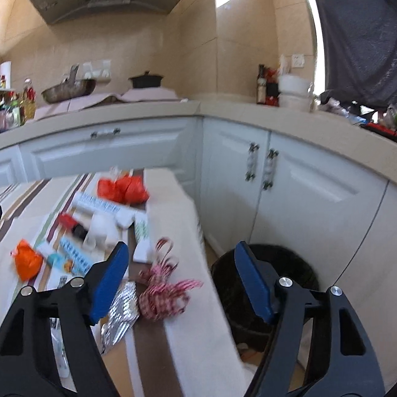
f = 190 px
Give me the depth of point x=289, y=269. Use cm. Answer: 45.0 cm, roughly.
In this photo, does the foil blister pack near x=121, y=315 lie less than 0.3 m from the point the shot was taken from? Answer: yes
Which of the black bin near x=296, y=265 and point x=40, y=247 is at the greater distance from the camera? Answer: The black bin near x=296, y=265 sits farther back.
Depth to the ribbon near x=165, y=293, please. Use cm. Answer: Close to 14.5 cm.
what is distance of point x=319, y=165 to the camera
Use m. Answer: About 0.353 m from the camera.
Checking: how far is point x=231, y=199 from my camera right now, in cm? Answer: Point x=231, y=199 sits about 71.8 cm away.
